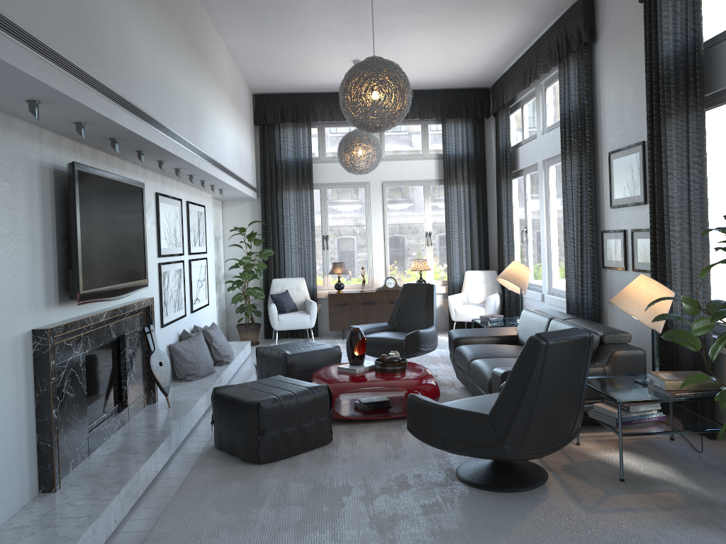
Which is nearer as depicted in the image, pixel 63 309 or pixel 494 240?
pixel 63 309

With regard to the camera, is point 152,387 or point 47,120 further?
point 152,387

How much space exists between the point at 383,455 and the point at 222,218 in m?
5.48

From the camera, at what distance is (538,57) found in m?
6.46

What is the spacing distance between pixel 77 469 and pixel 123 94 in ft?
6.33

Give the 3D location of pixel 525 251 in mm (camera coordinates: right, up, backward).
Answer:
(2025, -62, -7820)

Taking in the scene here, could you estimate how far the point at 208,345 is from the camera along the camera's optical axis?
6.01m

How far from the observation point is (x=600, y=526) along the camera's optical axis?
2693 millimetres

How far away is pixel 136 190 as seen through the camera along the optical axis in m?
4.16

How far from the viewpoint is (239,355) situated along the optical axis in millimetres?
6543

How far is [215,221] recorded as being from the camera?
8095 millimetres

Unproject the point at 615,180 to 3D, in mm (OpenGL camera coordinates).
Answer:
(2047, 540, -5089)

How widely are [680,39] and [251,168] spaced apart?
5349mm

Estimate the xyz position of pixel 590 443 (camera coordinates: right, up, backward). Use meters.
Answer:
(1.37, -1.18, -3.77)

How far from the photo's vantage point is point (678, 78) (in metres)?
3.94

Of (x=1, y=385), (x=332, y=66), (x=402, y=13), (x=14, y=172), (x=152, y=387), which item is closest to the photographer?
(x=1, y=385)

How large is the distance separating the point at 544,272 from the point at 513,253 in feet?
2.84

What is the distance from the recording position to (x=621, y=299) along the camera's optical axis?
3.54 metres

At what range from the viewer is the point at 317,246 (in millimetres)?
8603

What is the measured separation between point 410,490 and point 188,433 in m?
1.77

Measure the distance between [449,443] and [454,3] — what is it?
3916mm

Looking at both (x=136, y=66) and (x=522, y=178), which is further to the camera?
(x=522, y=178)

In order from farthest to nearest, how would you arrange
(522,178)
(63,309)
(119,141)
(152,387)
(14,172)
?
(522,178) > (152,387) > (119,141) > (63,309) > (14,172)
